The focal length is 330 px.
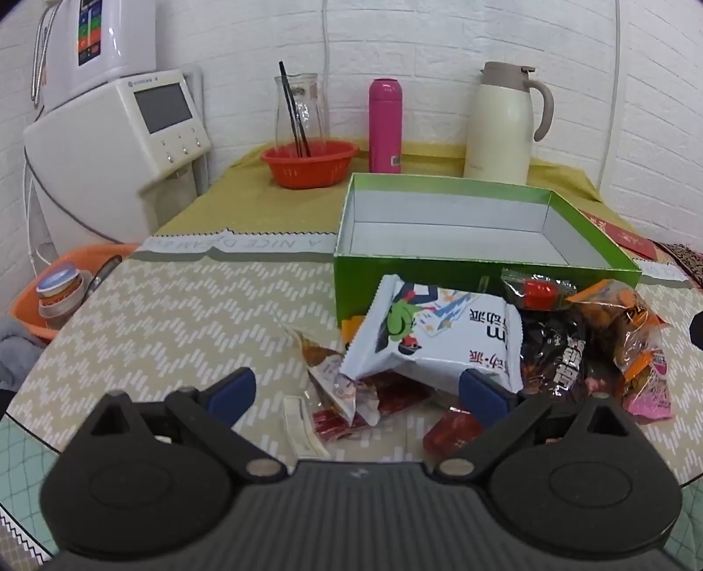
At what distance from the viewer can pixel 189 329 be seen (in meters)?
0.267

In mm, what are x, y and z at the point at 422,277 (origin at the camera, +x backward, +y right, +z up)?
(-230, 51, 6)

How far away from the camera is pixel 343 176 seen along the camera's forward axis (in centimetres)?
58.2

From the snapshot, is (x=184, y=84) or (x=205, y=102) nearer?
(x=184, y=84)

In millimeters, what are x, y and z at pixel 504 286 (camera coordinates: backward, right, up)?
(-221, 111, -1)

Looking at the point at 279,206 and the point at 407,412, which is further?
the point at 279,206

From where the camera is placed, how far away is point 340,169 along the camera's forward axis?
0.558 m

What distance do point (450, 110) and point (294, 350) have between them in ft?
1.955

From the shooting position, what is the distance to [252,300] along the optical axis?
0.301 m

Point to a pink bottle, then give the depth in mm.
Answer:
[386, 127], 555 mm

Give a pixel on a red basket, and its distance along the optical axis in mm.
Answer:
(308, 164), 519 mm

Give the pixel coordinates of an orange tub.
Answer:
(28,310)

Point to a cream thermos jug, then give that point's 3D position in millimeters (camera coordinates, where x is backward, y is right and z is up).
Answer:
[502,127], at (-498, 269, 288)

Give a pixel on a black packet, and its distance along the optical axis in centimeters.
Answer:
[559,356], 17.1 centimeters

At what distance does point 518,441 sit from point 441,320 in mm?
112

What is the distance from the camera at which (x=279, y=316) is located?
0.281m

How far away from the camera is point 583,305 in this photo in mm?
177

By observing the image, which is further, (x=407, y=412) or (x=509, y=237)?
(x=509, y=237)

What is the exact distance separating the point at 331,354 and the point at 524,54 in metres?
0.711

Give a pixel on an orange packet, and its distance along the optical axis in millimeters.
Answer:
(625, 325), 154 millimeters

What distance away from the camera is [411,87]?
1.891 ft

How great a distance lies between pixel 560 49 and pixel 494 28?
0.520 feet

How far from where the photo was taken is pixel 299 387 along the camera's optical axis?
218 millimetres
